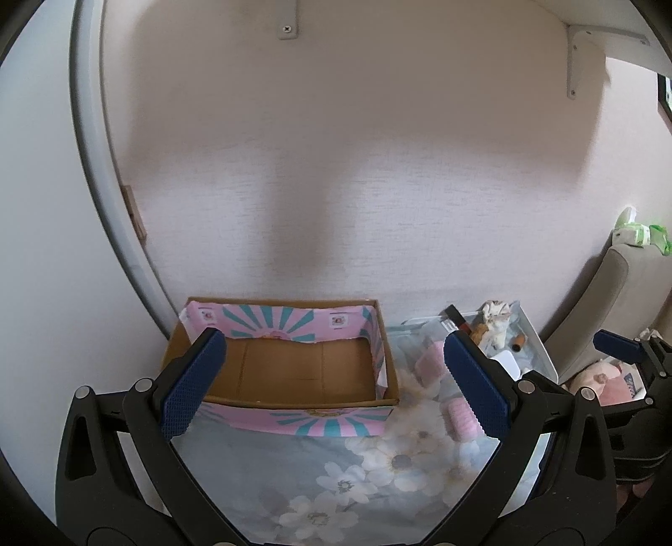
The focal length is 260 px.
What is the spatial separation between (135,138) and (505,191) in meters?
0.555

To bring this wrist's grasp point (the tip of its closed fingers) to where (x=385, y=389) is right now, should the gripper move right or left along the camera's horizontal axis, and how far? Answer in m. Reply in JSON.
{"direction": "right", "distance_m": 0.070}

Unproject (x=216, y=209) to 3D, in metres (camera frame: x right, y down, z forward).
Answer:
(-0.162, -0.079, 0.325)

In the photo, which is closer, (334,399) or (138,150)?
(138,150)

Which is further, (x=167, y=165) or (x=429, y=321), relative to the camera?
(x=429, y=321)

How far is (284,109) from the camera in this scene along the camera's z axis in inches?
10.22

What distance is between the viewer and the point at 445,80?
0.241 metres

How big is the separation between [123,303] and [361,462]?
0.436 meters

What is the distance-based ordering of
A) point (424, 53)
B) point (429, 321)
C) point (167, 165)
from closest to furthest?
point (424, 53) < point (167, 165) < point (429, 321)

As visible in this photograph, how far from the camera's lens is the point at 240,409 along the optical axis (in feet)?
0.936

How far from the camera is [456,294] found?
0.447 metres

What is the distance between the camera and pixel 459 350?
0.098 m

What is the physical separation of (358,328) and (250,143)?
0.343m

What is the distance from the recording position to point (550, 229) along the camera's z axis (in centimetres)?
37.2

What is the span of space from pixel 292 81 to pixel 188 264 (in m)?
0.309

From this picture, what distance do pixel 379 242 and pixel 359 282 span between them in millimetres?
76

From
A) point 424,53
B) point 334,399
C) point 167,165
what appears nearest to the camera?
point 424,53

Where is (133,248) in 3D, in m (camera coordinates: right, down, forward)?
(-0.321, -0.029, 0.324)

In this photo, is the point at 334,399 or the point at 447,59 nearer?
the point at 447,59

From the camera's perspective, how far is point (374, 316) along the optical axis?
421 millimetres

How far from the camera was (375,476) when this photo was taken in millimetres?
277

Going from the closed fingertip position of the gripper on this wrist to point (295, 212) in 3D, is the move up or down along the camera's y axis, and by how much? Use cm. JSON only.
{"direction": "up", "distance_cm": 10.6}

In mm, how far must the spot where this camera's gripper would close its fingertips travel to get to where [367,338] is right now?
355

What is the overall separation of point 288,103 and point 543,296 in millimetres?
671

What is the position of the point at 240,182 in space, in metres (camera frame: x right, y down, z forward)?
(-0.120, -0.108, 0.308)

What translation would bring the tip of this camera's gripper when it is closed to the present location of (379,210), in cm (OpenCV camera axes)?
(6.1, -11.0, 21.0)

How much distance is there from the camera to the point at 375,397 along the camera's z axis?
0.383 m
